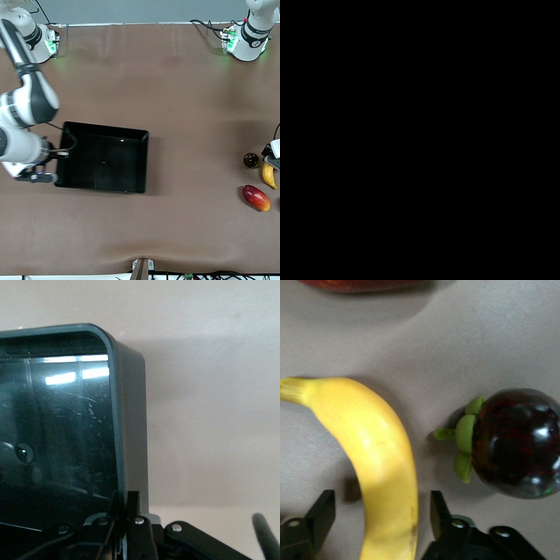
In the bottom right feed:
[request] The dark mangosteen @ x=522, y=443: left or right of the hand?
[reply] Right, that's it.
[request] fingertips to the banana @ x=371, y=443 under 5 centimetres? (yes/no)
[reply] no
